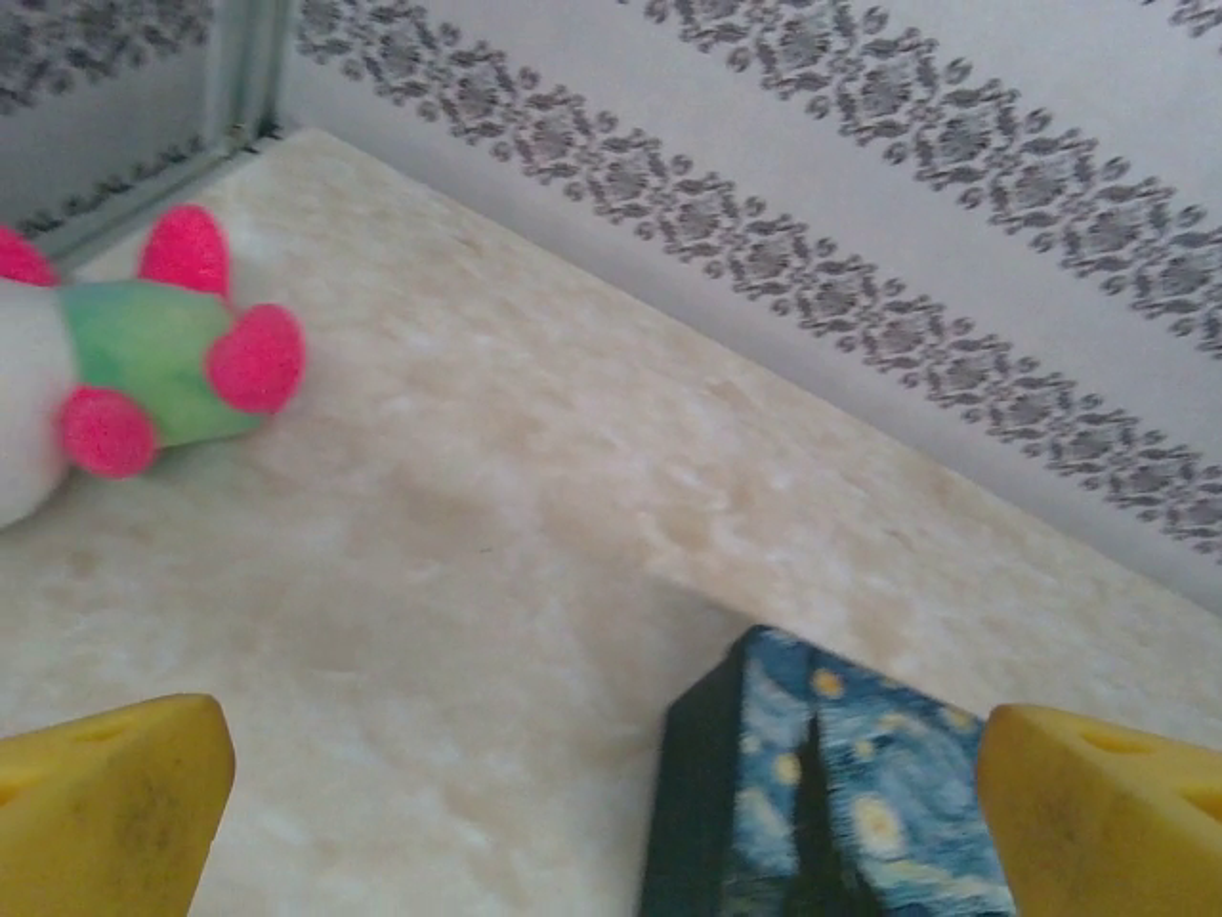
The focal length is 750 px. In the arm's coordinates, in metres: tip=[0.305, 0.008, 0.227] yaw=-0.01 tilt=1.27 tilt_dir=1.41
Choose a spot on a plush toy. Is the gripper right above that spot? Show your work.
Plush toy: at (134, 365)
Spot straight below the gripper: below the image
Gap right in the image: about -0.128 m
Gap up in the image: about 0.188 m
Image right, in the arm's axes = (cos(yaw), sin(yaw)) = (cos(-0.01), sin(-0.01)) = (1.000, -0.010)
Image up, in the arm's axes = (-sin(yaw), cos(yaw)) = (0.010, 1.000)
Move = gap right * image right + gap up * image up = -0.128 * (1.000, -0.010) + 0.188 * (0.010, 1.000) = (-0.126, 0.189) m
New position = tip + move = (0.305, 0.008) + (-0.126, 0.189) = (0.179, 0.197) m
Length of the move = sqrt((-0.126)^2 + 0.189^2) = 0.227 m
Lined up (within 0.02 m)? 0.227 >= 0.02, so no
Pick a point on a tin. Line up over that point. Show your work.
Tin: at (821, 812)
Spot straight below the gripper: below the image
Gap right in the image: about 0.152 m
Gap up in the image: about 0.060 m
Image right, in the arm's axes = (cos(yaw), sin(yaw)) = (cos(-0.01), sin(-0.01)) = (1.000, -0.010)
Image up, in the arm's axes = (-sin(yaw), cos(yaw)) = (0.010, 1.000)
Move = gap right * image right + gap up * image up = 0.152 * (1.000, -0.010) + 0.060 * (0.010, 1.000) = (0.153, 0.058) m
New position = tip + move = (0.305, 0.008) + (0.153, 0.058) = (0.458, 0.066) m
Length of the move = sqrt(0.153^2 + 0.058^2) = 0.164 m
Lined up before the move (within 0.02 m)? 0.164 >= 0.02, so no
